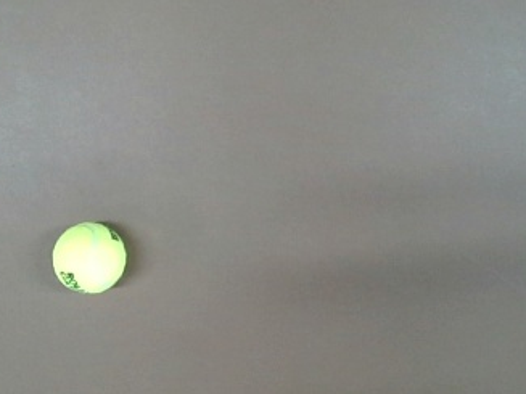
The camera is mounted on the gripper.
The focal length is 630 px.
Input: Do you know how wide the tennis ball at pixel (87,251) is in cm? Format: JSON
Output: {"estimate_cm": 6.8}
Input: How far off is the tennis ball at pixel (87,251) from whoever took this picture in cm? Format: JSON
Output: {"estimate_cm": 57.9}
